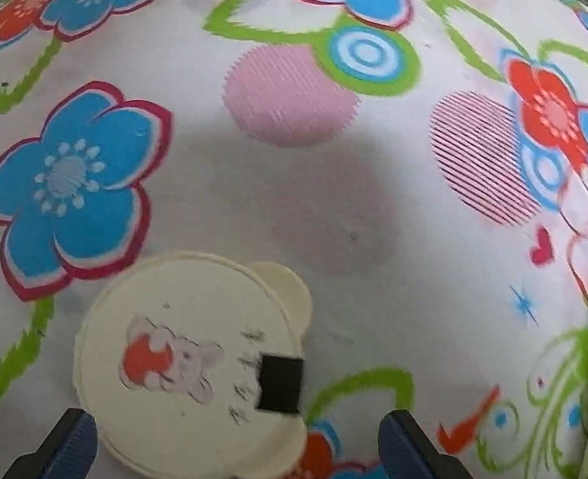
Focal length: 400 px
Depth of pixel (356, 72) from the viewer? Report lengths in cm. It's about 16.2 centimetres away.
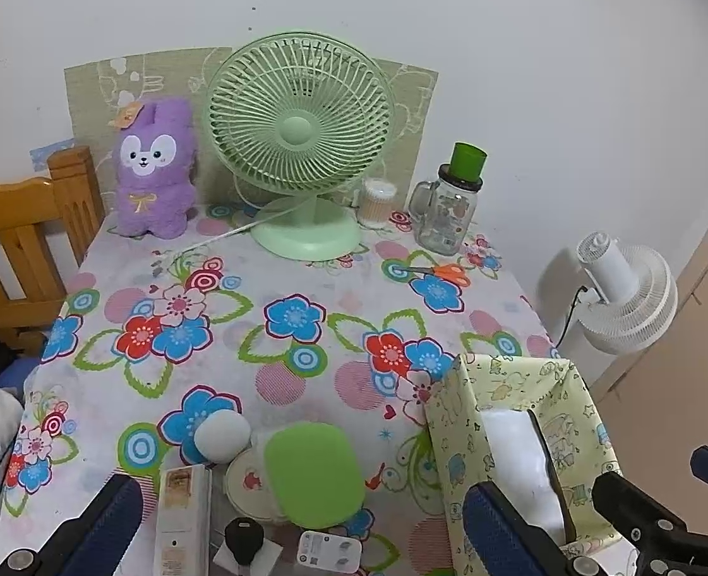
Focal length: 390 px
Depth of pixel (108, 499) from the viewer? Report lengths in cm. It's about 7.4 centimetres away.
